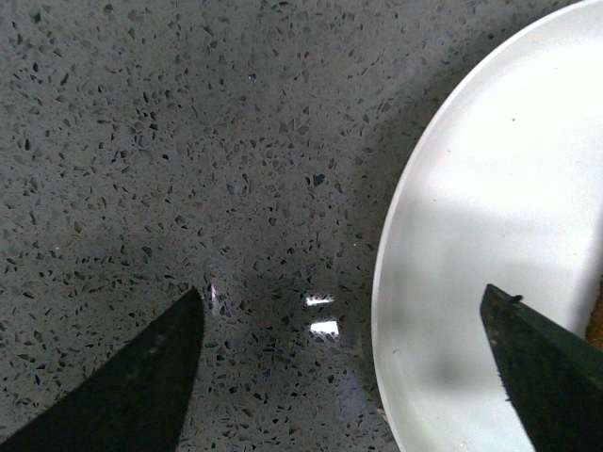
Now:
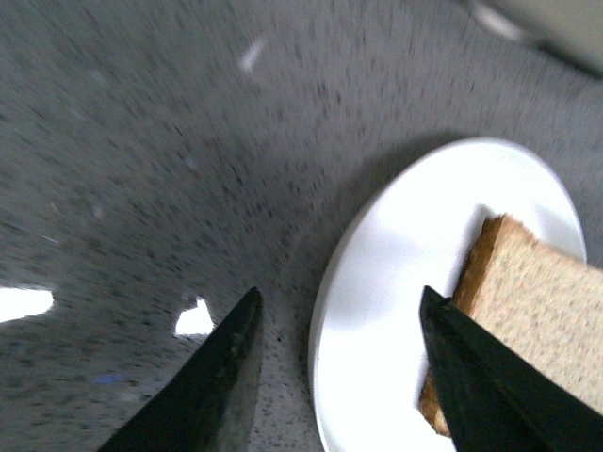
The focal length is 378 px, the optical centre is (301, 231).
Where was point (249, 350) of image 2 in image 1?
on the gripper
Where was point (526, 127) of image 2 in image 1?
out of view
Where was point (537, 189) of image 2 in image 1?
out of view
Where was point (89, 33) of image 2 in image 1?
out of view
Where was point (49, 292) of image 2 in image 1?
out of view
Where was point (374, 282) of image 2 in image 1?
out of view
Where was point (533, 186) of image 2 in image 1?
out of view
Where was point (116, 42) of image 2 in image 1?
out of view
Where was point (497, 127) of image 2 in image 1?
out of view
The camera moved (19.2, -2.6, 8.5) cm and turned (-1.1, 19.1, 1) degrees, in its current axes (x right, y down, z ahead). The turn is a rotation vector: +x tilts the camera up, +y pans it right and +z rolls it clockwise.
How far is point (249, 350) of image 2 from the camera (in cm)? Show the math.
Same point in image 1: it moves with the camera, so can't triangulate
Estimated depth ≈ 8.1 cm
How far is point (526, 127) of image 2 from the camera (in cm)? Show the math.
Same point in image 1: out of view, so can't triangulate
Estimated depth ≈ 21.8 cm
